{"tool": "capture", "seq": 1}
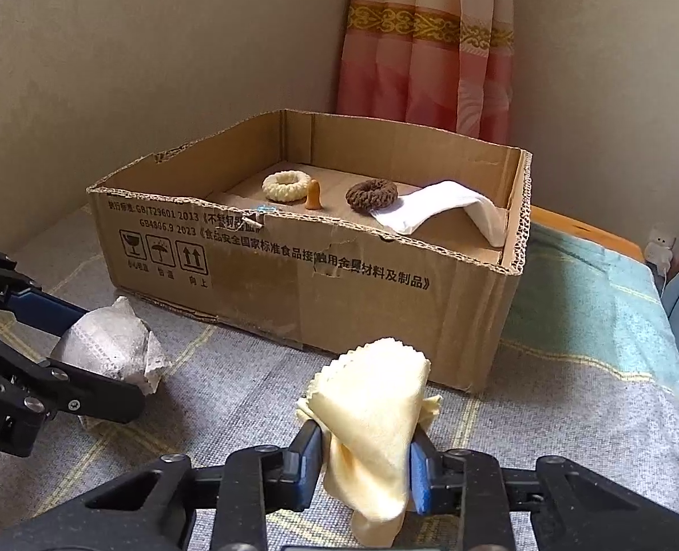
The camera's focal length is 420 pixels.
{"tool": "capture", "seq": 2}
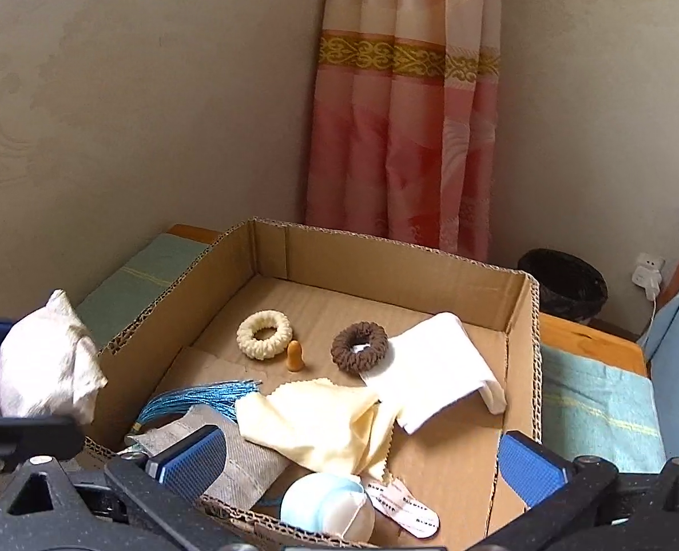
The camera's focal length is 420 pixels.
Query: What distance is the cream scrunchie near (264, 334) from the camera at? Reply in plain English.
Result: About 33.8 centimetres.
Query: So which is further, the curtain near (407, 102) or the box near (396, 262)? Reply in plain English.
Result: The curtain sits farther back.
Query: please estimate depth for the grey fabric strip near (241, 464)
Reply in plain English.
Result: Maybe 22.0 centimetres.
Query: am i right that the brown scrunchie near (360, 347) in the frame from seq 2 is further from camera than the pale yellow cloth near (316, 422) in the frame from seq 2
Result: Yes
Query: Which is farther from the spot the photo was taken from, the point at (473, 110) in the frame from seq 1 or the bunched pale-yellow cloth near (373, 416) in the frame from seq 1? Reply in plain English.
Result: That's the point at (473, 110) in the frame from seq 1.
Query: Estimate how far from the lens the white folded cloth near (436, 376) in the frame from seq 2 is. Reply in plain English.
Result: It's 27.2 centimetres away.
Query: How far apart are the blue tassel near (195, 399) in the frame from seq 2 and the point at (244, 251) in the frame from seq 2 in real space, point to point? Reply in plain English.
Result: Roughly 15.7 centimetres.
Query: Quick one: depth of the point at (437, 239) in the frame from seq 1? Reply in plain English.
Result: Close to 30.5 centimetres.
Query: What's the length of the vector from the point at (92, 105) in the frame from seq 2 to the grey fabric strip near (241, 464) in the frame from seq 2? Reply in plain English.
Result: Just about 36.4 centimetres.
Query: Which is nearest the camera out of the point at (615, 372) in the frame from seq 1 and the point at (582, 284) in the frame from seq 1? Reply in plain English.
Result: Looks like the point at (615, 372) in the frame from seq 1.
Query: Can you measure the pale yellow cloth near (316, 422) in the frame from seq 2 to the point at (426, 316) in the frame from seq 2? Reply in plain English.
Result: It's about 16.6 centimetres.
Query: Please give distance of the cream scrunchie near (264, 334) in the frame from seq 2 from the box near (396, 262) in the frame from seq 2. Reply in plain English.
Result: That's roughly 12.4 centimetres.
